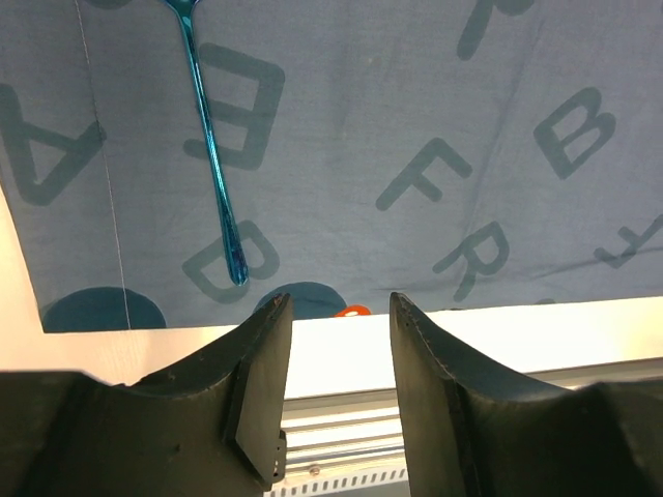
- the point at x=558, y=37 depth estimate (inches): 8.8
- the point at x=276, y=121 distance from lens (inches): 8.5
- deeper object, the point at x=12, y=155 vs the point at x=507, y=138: point at x=507, y=138
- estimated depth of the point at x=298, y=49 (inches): 7.9
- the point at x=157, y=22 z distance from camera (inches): 7.2
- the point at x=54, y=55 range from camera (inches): 7.1
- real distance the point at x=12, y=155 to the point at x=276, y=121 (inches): 5.2
